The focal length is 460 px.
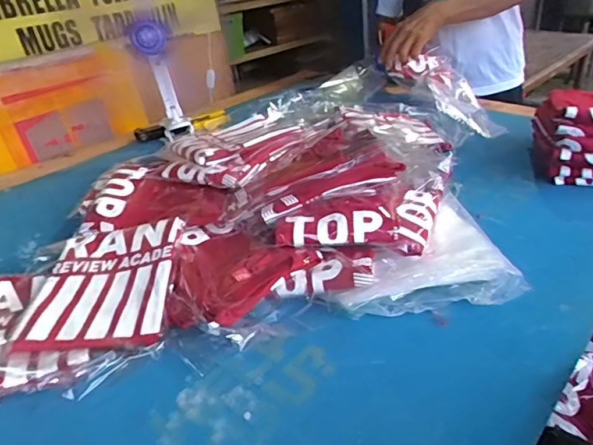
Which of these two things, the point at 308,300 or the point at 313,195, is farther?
the point at 313,195

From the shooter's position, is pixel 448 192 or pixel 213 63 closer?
pixel 448 192

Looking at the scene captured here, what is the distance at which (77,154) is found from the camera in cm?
125.5

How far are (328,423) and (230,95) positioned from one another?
142.1cm

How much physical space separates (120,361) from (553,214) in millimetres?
689

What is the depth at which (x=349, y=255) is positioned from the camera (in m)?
0.68

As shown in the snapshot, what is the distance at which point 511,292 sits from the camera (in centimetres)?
60.0

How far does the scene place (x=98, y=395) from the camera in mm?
543

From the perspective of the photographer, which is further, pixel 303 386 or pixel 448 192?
pixel 448 192

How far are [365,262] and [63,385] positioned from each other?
1.339 feet

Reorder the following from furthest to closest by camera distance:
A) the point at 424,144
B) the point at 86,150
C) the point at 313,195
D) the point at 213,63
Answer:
the point at 213,63
the point at 86,150
the point at 424,144
the point at 313,195

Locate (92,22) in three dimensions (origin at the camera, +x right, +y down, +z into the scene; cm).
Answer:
(-56.9, -56.2, 132.4)

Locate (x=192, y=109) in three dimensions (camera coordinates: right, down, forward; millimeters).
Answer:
(-368, -404, 1664)

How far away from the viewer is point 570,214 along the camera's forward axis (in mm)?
732

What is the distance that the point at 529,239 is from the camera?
696 millimetres

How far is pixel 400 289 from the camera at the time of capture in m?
0.62

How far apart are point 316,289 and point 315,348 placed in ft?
0.30

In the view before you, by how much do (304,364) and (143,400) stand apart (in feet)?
0.62

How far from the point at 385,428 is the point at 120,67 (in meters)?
1.31

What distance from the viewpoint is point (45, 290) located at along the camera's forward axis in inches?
26.66

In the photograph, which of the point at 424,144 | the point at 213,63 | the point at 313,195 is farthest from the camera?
the point at 213,63

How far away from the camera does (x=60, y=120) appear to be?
52.11 inches

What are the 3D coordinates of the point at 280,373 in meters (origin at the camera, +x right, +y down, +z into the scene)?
(-0.018, 0.182, 0.553)
